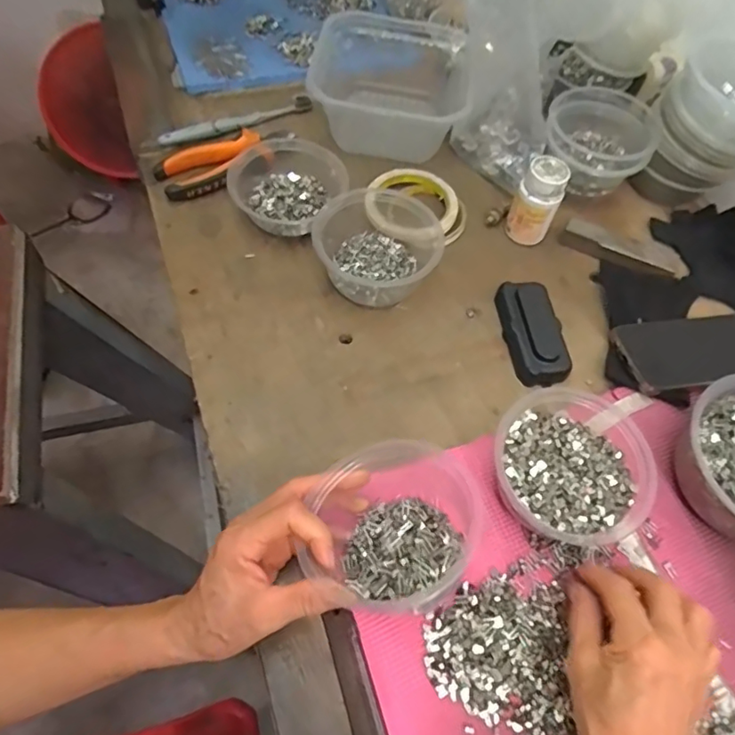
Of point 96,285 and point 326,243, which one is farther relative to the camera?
point 96,285

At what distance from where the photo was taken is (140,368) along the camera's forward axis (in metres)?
0.856

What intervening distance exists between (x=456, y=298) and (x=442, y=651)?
31.2cm

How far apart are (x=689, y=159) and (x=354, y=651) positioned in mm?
579

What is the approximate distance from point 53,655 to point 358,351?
31.1 cm

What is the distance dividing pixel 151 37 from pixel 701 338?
715 millimetres

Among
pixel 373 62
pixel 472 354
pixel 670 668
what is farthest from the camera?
pixel 373 62

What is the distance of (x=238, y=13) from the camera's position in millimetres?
716

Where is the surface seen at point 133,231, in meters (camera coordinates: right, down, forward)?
(-0.585, -0.340, 1.417)

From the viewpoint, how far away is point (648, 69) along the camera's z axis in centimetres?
63.1

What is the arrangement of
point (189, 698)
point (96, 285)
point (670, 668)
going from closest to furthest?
point (670, 668)
point (189, 698)
point (96, 285)

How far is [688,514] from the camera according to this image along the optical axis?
437mm

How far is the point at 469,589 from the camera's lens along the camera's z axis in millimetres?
393

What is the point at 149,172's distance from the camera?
1.917 ft

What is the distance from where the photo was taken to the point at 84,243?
1378 millimetres

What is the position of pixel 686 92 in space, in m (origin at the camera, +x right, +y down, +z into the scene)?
(0.323, -0.278, 0.550)

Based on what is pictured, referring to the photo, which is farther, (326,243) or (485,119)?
(485,119)

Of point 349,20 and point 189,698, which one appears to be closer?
point 349,20

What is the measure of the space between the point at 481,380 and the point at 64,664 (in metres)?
0.367

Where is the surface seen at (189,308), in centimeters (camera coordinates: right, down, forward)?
(-16.4, -5.4, 51.8)

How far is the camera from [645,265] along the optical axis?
1.846 feet

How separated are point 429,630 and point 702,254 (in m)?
0.485

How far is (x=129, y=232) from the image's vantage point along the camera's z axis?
4.678 feet
